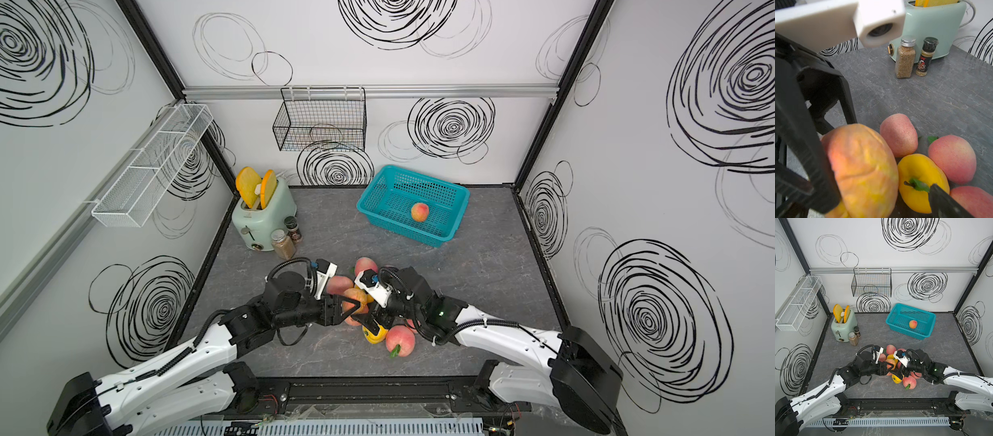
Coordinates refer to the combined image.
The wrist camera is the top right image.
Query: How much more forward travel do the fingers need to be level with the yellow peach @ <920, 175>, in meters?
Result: 0.055 m
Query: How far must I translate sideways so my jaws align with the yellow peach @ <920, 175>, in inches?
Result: 2.8 in to the right
